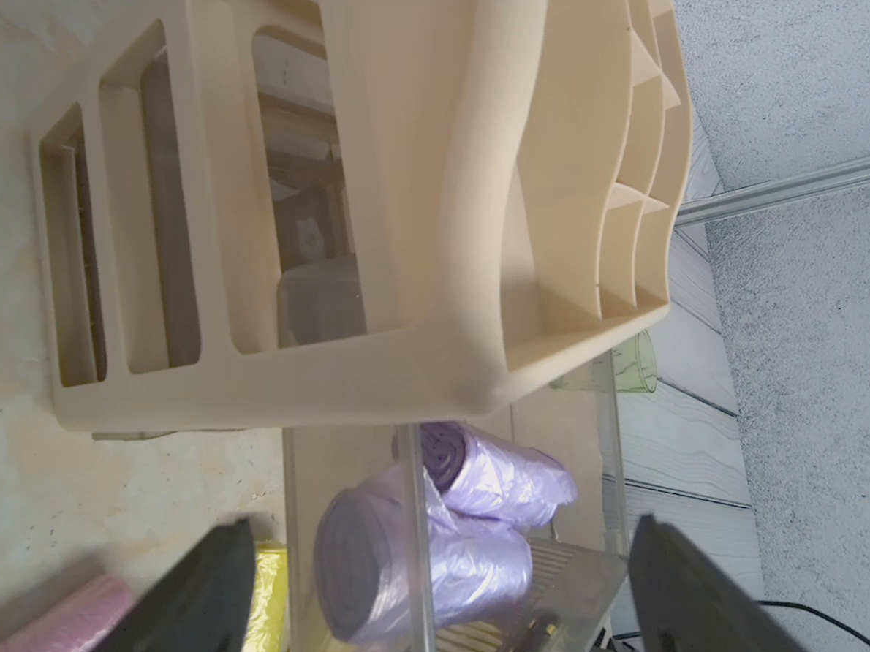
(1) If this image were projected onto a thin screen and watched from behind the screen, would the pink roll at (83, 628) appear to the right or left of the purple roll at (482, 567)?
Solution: right
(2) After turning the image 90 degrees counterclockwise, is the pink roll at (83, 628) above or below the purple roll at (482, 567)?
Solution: below
